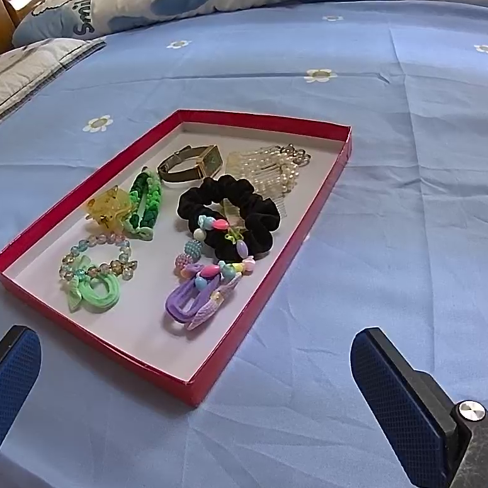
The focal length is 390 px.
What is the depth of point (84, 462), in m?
0.178
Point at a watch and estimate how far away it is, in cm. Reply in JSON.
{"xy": [210, 160], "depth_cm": 36.8}
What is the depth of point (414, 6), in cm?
65.2
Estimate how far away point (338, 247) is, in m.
0.270
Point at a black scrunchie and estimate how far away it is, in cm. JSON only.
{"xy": [259, 214], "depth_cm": 27.5}
